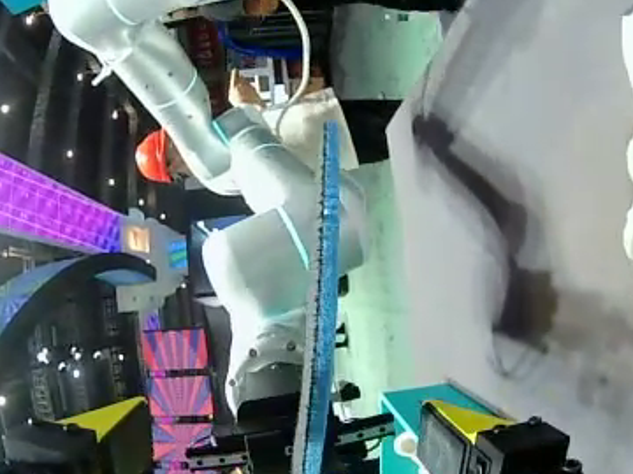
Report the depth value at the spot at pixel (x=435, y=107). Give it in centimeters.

approximately 65 centimeters

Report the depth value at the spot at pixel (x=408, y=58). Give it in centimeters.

approximately 245 centimeters

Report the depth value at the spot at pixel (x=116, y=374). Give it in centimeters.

approximately 499 centimeters

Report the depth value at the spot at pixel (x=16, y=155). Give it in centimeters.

approximately 335 centimeters

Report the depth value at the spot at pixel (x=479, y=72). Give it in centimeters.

approximately 47 centimeters

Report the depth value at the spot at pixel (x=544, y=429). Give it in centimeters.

approximately 6 centimeters

